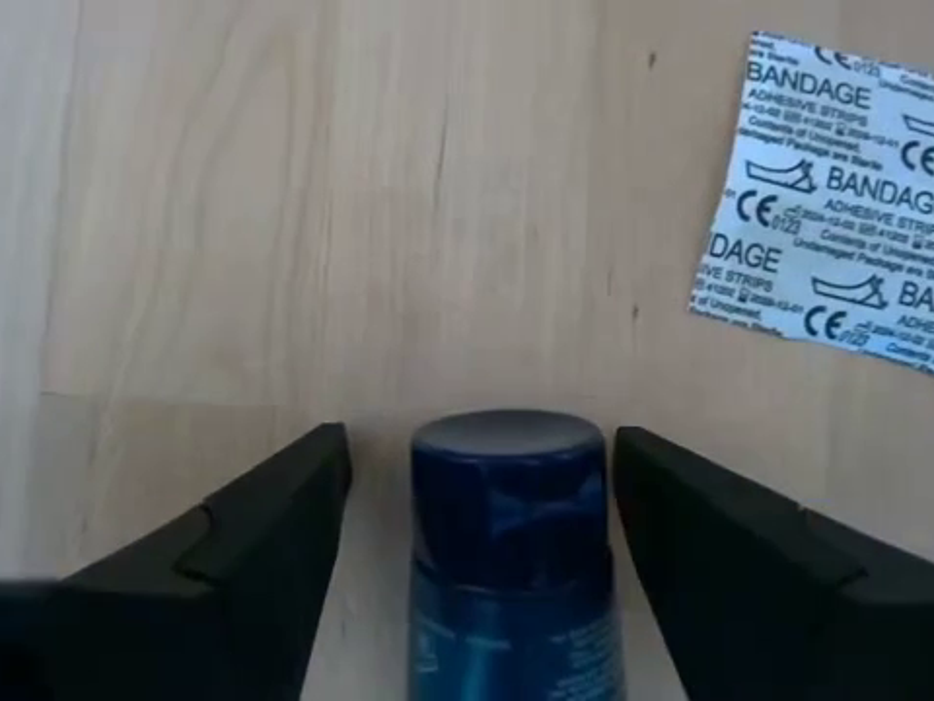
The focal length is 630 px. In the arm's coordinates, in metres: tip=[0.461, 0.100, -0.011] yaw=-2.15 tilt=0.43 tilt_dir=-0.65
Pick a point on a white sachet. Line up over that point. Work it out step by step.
White sachet: pixel (886, 221)
Spot straight below the gripper: (488, 453)
Gap right in the picture ~ 0.072 m
Gap up in the picture ~ 0.041 m
Picture right, in the arm's axes = (cos(yaw), sin(yaw)) = (cos(-2.15), sin(-2.15)) = (-0.547, -0.837)
Picture up, in the arm's axes = (-sin(yaw), cos(yaw)) = (0.837, -0.547)
Move = gap right * picture right + gap up * picture up = 0.072 * (-0.547, -0.837) + 0.041 * (0.837, -0.547) = (-0.005, -0.083) m
Target = tip + move = (0.461, 0.100) + (-0.005, -0.083) = (0.456, 0.017) m
Distance to move = sqrt((-0.005)**2 + (-0.083)**2) = 0.083 m
Lined up before the move (within 0.02 m)? 0.083 >= 0.02, so no
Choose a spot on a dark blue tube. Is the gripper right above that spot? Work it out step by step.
Dark blue tube: pixel (510, 536)
Spot straight below the gripper: (488, 453)
Gap right in the picture ~ -0.001 m
Gap up in the picture ~ -0.008 m
Picture right, in the arm's axes = (cos(yaw), sin(yaw)) = (cos(-2.15), sin(-2.15)) = (-0.547, -0.837)
Picture up, in the arm's axes = (-sin(yaw), cos(yaw)) = (0.837, -0.547)
Move = gap right * picture right + gap up * picture up = -0.001 * (-0.547, -0.837) + (-0.008) * (0.837, -0.547) = (-0.006, 0.005) m
Target = tip + move = (0.461, 0.100) + (-0.006, 0.005) = (0.455, 0.105) m
Distance to move = sqrt((-0.006)**2 + 0.005**2) = 0.008 m
Lined up (within 0.02 m)? 0.008 < 0.02, so yes
